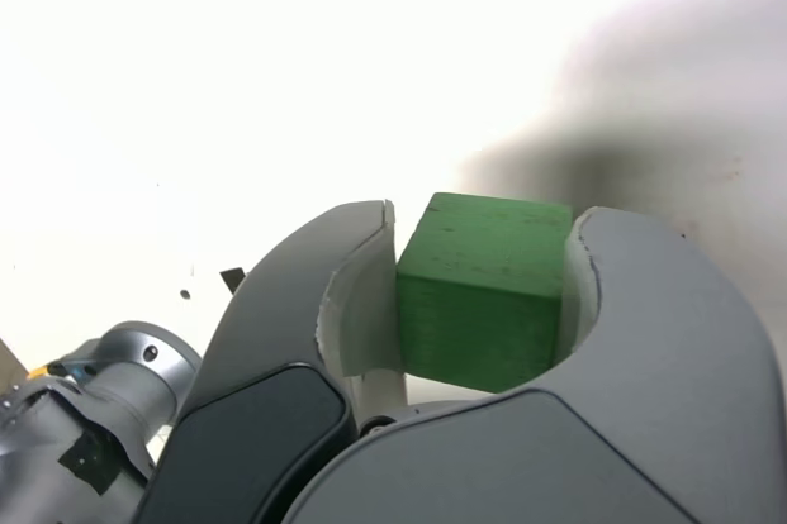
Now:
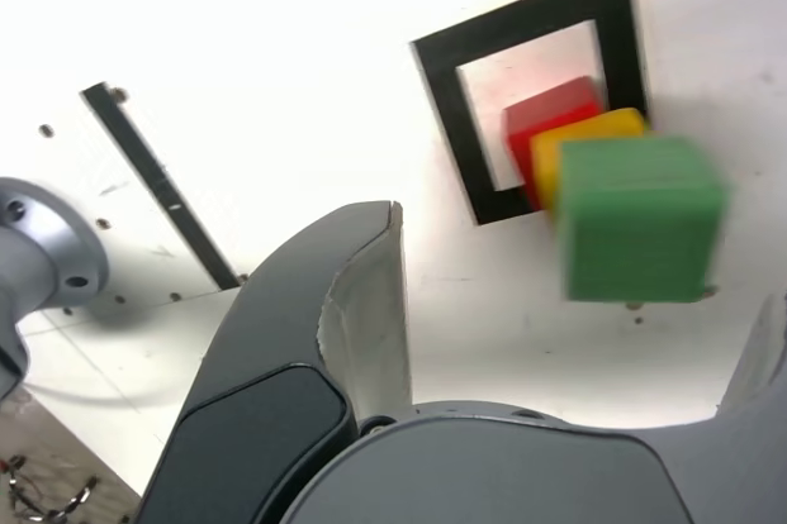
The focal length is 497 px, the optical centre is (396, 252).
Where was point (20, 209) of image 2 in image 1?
[154, 351]
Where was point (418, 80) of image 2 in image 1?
hidden
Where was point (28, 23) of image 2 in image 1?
[189, 224]
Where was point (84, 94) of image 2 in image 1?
[221, 273]
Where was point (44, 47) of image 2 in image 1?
[198, 240]
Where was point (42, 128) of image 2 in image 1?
[182, 292]
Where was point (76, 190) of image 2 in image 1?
[199, 337]
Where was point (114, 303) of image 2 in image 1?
hidden
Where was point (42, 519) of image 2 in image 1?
out of view
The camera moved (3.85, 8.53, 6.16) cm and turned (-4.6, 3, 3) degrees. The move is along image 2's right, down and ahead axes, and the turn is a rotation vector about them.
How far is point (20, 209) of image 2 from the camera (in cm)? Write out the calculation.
Match in image 1: (154, 351)
Lens distortion: small
Without the rotation = (154, 351) rotated by (4.6, -3, -3) degrees = (129, 325)
Disparity in y = 325 - 209 = 116 px
Pixels from centre = 325 - 252 = 73 px
Depth = (focal length · move down - pixels from centre · move ahead) / disparity = (497 · 8.53 - 73 · 6.16) / 116 = (4239.41 - 449.68) / 116 = 3789.73 / 116 = 32.7 cm
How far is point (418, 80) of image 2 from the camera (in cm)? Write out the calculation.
Match in image 1: hidden, so can't triangulate
Estimated depth ≈ 24.5 cm
